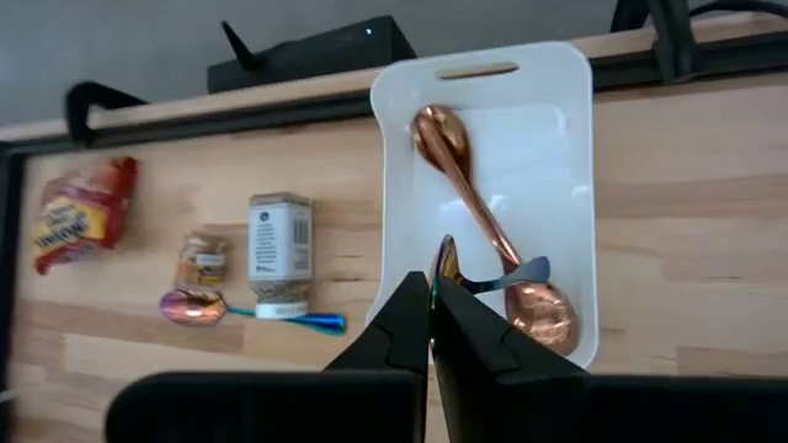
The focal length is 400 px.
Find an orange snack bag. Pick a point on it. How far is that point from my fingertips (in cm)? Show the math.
Where the fingertips would meet: pixel (433, 292), depth ≈ 10.9 cm
Orange snack bag: pixel (86, 209), depth ≈ 42.0 cm
Forward = object depth − fingertip depth = 42.0 − 10.9 = 31.1 cm
Right of the fingertips ≈ -33.6 cm
Down from the fingertips ≈ -3.4 cm
Distance = √(forward² + right² + down²) = √(31.1² + (-33.6)² + (-3.4)²) = 45.9 cm
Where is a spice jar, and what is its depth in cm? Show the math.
Position in the image: (281, 247)
Edge pixels: (280, 192), (280, 318)
Apparent size = 318 − 192 = 126 px
Physical size ≈ 10.6 cm
Depth = focal length × physical size ÷ apparent size = 400 × 10.6 ÷ 126 = 33.7 cm
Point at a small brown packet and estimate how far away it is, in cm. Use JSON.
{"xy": [203, 261], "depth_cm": 37.8}
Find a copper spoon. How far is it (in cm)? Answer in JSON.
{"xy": [474, 198], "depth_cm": 30.4}
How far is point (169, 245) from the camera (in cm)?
43.9
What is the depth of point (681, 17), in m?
0.255
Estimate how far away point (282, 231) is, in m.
0.338
